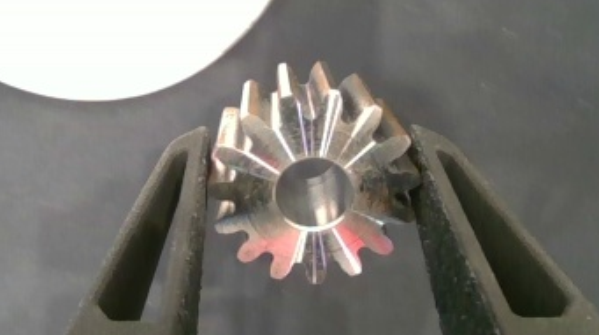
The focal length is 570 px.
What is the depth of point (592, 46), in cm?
17.2
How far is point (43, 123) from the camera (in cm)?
19.4
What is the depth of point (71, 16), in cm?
17.5
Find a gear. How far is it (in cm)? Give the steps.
Pixel: (313, 172)
Edge pixels: (214, 158), (415, 186)
Apparent span = sqrt((415 - 214)^2 + (186 - 158)^2) = 203 px
True span ≈ 4.0 cm
Depth = focal length * true span / apparent span = 570 * 4.0 / 203 = 11.2 cm
